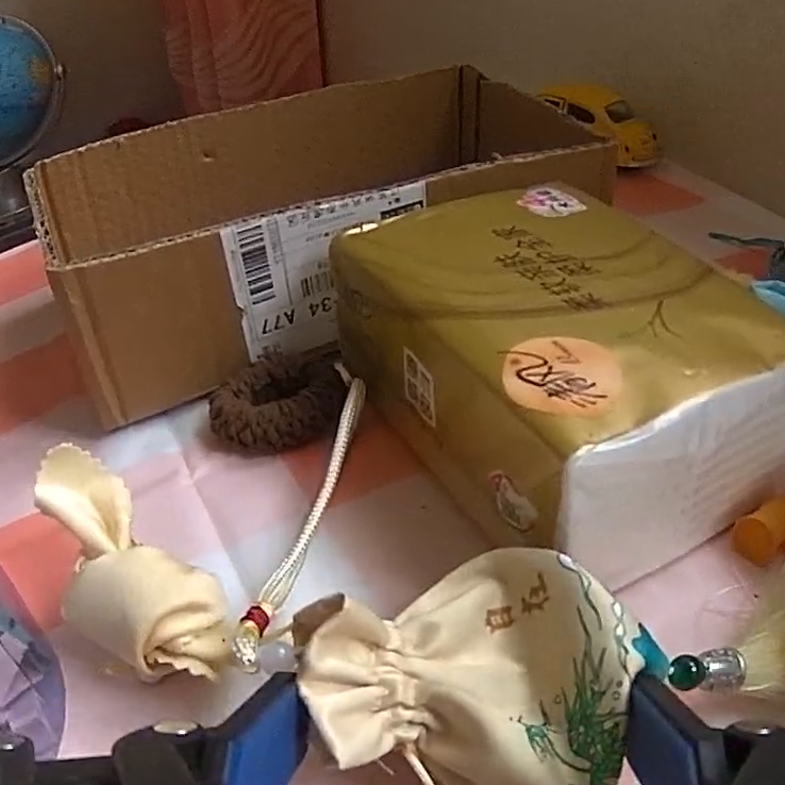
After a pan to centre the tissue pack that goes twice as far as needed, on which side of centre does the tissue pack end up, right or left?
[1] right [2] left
[2] left
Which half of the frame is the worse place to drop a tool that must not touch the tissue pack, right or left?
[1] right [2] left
[1] right
